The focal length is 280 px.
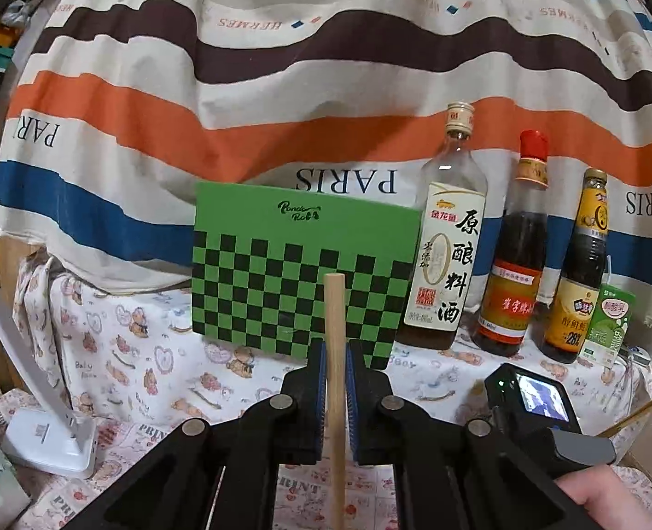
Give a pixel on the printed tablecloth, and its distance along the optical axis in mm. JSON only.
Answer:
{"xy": [149, 358], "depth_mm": 269}

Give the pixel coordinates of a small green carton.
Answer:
[610,326]

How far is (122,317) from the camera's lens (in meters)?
0.263

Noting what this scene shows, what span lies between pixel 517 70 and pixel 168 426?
2.054 ft

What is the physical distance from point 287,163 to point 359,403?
0.285 meters

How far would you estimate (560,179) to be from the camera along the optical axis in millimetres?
247

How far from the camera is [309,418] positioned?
7.2 centimetres

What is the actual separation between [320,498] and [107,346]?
31.5cm

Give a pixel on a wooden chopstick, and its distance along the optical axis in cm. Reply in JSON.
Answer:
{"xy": [334, 303], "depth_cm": 10.8}

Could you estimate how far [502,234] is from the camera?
26.7 centimetres

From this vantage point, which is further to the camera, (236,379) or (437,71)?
(437,71)

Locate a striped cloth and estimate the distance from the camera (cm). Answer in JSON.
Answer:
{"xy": [288, 105], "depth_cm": 24.8}

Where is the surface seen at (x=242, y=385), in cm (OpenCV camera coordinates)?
(-8.5, 12.1, 25.9)

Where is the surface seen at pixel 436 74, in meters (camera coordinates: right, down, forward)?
(0.143, -0.251, 0.288)

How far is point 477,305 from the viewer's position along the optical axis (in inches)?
11.69

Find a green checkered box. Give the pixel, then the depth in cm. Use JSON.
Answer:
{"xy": [301, 280], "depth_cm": 21.1}

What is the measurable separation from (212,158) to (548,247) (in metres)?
0.409

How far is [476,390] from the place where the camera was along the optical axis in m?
0.239

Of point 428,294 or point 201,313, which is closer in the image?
point 201,313

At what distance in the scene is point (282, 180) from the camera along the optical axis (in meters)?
0.329

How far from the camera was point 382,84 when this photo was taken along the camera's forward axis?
0.860 ft

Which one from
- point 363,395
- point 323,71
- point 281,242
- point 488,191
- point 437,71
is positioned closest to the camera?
point 363,395
